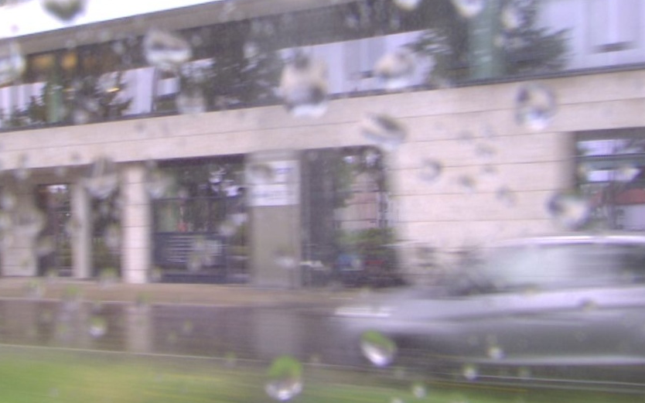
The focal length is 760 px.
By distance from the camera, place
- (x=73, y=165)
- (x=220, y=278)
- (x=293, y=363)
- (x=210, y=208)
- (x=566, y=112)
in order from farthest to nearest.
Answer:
(x=210, y=208)
(x=73, y=165)
(x=220, y=278)
(x=566, y=112)
(x=293, y=363)

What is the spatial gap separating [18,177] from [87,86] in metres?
4.97

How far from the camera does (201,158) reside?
832 inches

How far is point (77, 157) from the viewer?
2218cm

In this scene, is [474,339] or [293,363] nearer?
[293,363]

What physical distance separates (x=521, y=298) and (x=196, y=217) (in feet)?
61.5

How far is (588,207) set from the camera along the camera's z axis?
17.3 meters

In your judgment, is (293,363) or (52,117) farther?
(52,117)

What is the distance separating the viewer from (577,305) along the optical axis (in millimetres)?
6501

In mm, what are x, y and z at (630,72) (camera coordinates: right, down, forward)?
(6344, -2557, 16955)

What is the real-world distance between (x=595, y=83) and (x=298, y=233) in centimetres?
1431

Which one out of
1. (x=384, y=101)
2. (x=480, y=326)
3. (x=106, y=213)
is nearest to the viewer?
(x=480, y=326)

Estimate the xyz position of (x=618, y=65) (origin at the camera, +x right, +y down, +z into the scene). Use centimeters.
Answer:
(622, -275, 1728)

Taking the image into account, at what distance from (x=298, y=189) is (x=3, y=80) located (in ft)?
81.9

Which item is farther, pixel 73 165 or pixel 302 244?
pixel 73 165

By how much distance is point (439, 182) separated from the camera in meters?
18.3

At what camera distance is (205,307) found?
1541 centimetres

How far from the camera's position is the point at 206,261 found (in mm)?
21032

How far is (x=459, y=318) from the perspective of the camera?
22.4ft

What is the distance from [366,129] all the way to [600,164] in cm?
524

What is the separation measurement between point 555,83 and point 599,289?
11.6 m

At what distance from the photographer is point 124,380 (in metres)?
5.59

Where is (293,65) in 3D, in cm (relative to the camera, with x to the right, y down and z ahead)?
(-18, -76, 449)
